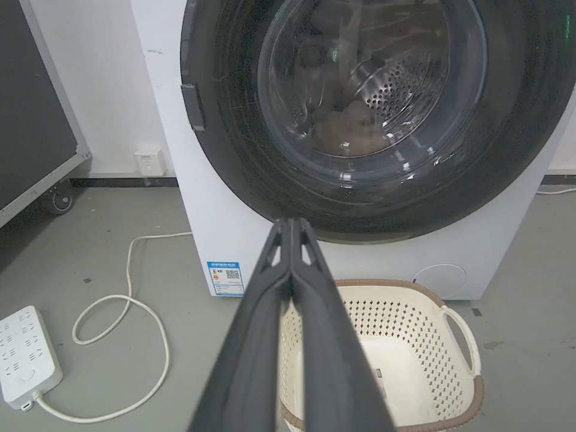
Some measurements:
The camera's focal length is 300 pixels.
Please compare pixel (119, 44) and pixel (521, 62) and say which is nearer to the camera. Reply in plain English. Pixel (521, 62) is closest.
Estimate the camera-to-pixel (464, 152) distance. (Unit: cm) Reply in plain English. Maybe 40.6 cm.
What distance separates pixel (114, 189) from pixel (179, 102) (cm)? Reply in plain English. Looks like 96.5 cm.
